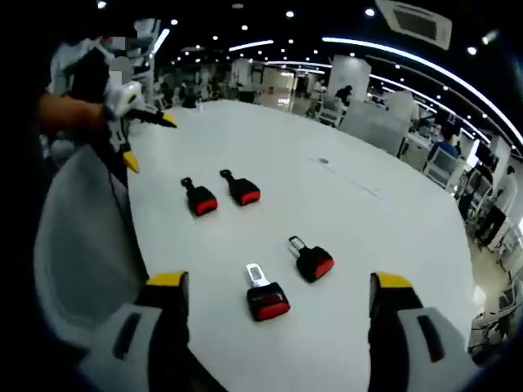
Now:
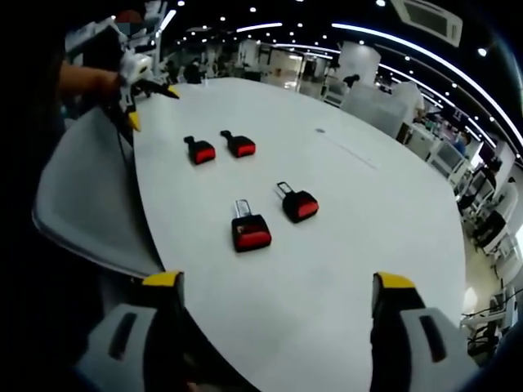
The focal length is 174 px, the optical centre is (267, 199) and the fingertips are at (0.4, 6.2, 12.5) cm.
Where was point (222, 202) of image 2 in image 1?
[233, 264]
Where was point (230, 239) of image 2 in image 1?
[247, 308]
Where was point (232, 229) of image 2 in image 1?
[248, 298]
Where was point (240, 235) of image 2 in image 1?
[258, 307]
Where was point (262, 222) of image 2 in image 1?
[279, 290]
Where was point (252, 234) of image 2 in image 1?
[270, 306]
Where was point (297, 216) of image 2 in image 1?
[313, 276]
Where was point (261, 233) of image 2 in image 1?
[279, 304]
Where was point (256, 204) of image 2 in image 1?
[268, 267]
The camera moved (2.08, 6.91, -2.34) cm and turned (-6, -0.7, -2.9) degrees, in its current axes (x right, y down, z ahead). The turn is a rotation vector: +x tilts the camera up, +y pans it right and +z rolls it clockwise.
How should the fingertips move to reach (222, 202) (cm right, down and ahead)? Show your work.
In image 1: (233, 264)
Lens distortion: too large to triangulate
Depth by eye: about 29.3 cm
Right of the camera = (x - centre x) * depth / focal length = (222 - 267) * 29.3 / 174 = -7.6 cm
Down from the camera = (y - centre y) * depth / focal length = (202 - 199) * 29.3 / 174 = 0.5 cm
From the fingertips = (right, down, depth) - fingertips = (-7.6, 0.5, 29.3) - (0.4, 6.2, 12.5) = (-8.0, -5.7, 16.8) cm
Would closing now pinch that exact spot? no
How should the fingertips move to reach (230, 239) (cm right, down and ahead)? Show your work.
In image 1: (247, 308)
Lens distortion: too large to triangulate
Depth by eye: about 24.5 cm
Right of the camera: about -5.3 cm
Down from the camera: about 5.9 cm
From the fingertips = (right, down, depth) - fingertips = (-5.3, 5.9, 24.5) - (0.4, 6.2, 12.5) = (-5.7, -0.3, 12.0) cm
Would closing now pinch that exact spot? no
